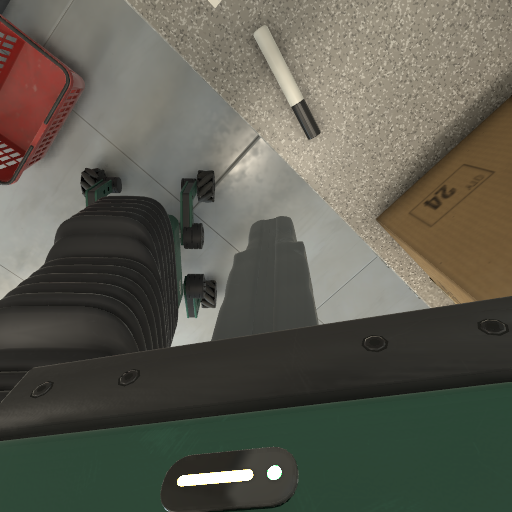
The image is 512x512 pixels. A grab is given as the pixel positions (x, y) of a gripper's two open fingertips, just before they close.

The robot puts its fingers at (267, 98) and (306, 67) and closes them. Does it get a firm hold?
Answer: Yes

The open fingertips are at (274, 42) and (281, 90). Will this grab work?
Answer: No

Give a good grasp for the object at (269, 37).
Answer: [[273, 95], [302, 76]]

